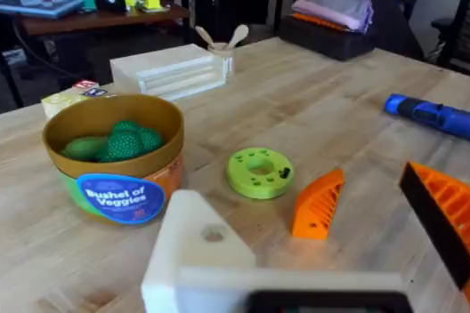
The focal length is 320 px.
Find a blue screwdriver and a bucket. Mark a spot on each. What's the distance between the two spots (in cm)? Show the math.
Blue screwdriver: pixel (449, 119), depth ≈ 55.8 cm
Bucket: pixel (115, 157), depth ≈ 30.1 cm
Difference in the image plane ≈ 47.0 cm
Depth difference = 55.8 - 30.1 = 25.7 cm
Straight-line distance = sqrt(difference in the image plane^2 + depth difference^2) = sqrt(47.0^2 + 25.7^2) = 53.6 cm
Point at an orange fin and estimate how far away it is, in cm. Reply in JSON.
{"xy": [454, 214], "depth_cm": 13.2}
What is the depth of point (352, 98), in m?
0.667
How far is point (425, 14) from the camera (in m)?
2.323
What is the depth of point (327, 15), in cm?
85.6
